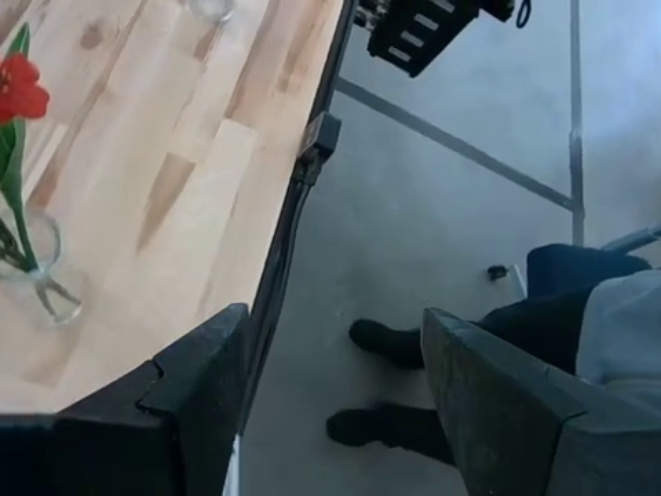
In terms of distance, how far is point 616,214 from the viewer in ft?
7.515

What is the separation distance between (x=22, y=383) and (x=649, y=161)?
3080 millimetres

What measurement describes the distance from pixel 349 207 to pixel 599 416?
5.007 feet

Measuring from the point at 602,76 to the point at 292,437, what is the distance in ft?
8.708

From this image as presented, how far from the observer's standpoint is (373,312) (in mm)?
1501

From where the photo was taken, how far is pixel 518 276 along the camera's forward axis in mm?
1759

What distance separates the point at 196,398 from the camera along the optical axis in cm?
6.6

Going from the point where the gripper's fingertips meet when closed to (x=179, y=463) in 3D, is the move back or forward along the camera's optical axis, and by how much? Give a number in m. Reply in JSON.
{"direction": "back", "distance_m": 0.049}

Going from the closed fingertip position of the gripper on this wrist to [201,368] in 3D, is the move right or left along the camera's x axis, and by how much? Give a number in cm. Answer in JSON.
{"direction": "left", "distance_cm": 2.4}

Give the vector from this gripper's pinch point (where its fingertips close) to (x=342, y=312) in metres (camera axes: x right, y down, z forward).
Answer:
(0.032, 0.188, 1.337)

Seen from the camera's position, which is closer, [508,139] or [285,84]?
[285,84]

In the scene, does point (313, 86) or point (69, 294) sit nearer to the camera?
point (69, 294)

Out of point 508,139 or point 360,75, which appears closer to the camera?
point 360,75

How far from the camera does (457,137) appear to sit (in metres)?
1.940

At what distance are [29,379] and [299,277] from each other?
1081 millimetres

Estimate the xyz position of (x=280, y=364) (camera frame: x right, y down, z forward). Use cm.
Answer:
(-15.0, 34.3, 130.4)

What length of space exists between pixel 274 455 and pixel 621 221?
205.4cm

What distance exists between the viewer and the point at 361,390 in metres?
1.397

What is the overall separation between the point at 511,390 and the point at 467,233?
1.797 meters

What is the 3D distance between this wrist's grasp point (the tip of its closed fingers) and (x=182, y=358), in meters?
0.046

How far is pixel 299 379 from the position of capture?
1317 millimetres

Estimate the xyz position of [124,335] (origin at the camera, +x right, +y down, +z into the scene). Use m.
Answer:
(-0.183, 0.078, 0.383)

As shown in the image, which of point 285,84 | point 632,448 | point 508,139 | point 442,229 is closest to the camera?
point 632,448

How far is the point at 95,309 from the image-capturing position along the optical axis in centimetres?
37.9

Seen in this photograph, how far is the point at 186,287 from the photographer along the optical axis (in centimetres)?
42.0

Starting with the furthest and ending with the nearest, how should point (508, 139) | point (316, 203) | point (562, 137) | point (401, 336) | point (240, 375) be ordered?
point (562, 137) → point (508, 139) → point (316, 203) → point (401, 336) → point (240, 375)

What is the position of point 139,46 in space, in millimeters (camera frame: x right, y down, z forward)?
(-210, -222, 476)
